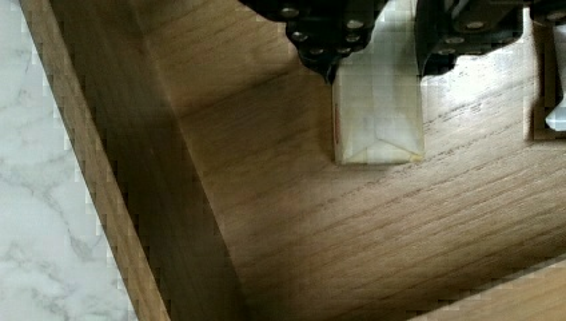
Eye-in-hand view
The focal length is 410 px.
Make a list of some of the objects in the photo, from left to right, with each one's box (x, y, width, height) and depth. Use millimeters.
1. wooden tray: [21, 0, 545, 321], 197 mm
2. white plastic object: [332, 0, 93, 165], 154 mm

